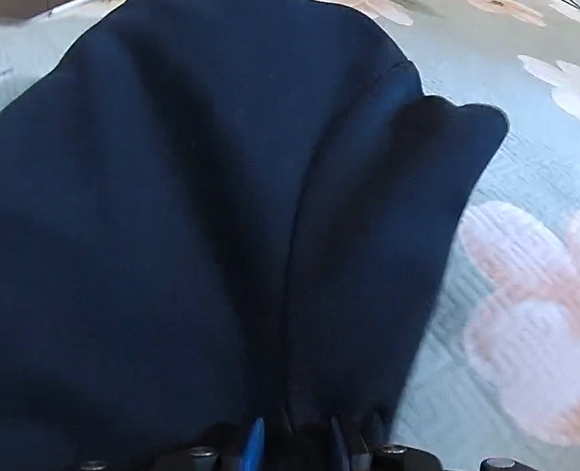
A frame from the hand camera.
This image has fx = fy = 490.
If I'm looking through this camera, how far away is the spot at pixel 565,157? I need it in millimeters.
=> 423
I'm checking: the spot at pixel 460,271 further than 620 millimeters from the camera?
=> nope
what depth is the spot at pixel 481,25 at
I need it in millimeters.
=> 673
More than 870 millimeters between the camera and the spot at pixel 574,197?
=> nope
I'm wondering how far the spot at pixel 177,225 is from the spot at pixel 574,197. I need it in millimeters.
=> 346
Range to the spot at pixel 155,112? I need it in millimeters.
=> 194
